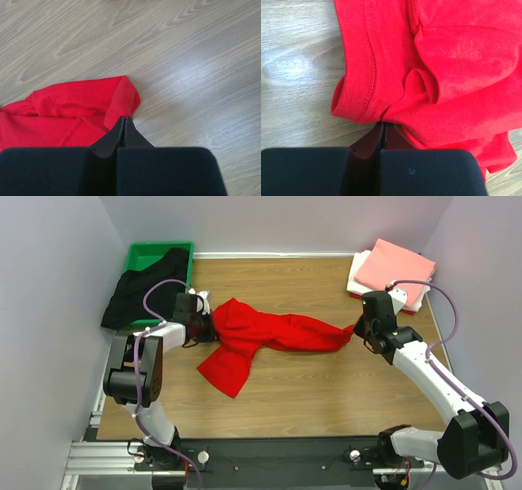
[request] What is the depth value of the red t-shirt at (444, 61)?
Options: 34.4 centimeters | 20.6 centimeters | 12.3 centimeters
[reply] 12.3 centimeters
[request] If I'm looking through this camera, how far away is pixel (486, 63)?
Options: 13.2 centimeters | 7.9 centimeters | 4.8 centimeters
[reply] 13.2 centimeters
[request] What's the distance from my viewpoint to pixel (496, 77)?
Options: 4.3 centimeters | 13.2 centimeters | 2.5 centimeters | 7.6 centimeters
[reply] 13.2 centimeters
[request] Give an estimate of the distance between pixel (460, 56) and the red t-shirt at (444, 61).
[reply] 1.5 centimeters
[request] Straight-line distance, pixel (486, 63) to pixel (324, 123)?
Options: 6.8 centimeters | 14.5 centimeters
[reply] 14.5 centimeters
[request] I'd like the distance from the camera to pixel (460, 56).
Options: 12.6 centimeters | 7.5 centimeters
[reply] 12.6 centimeters
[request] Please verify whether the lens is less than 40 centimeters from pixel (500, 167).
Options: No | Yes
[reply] Yes
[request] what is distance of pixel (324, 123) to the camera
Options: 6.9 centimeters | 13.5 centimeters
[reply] 13.5 centimeters
